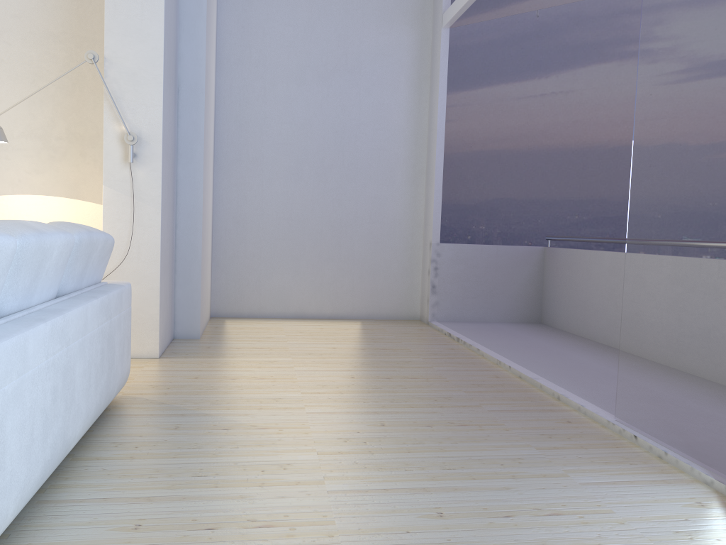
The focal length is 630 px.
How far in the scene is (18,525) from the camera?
1778 mm

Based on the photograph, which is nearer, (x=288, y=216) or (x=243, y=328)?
(x=243, y=328)

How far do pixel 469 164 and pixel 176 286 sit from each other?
590 cm

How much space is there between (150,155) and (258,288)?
7.40 feet

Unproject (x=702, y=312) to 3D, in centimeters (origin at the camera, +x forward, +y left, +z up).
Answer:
(236, -127, -15)

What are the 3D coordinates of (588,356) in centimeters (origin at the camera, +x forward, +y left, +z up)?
(446, -160, -60)

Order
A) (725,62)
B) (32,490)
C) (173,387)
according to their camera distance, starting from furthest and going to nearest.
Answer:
(173,387) > (725,62) > (32,490)

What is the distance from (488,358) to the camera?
441 cm

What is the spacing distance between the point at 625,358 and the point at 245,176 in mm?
4020

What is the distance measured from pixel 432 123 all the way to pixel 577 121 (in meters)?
3.32

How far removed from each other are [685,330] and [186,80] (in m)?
3.73

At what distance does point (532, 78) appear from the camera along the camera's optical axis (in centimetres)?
879

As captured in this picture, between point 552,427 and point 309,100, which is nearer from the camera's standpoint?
point 552,427

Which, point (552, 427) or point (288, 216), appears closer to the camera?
point (552, 427)

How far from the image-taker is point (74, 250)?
240cm

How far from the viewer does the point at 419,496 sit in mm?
2076

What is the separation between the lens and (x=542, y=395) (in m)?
3.46

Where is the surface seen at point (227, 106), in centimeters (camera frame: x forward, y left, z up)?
(581, 126, 153)

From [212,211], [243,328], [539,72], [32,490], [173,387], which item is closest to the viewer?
[32,490]

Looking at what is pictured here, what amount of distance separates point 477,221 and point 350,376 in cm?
612

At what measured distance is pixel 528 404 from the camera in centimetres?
327

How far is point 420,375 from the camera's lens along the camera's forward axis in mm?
3844

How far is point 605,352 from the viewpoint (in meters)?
4.66
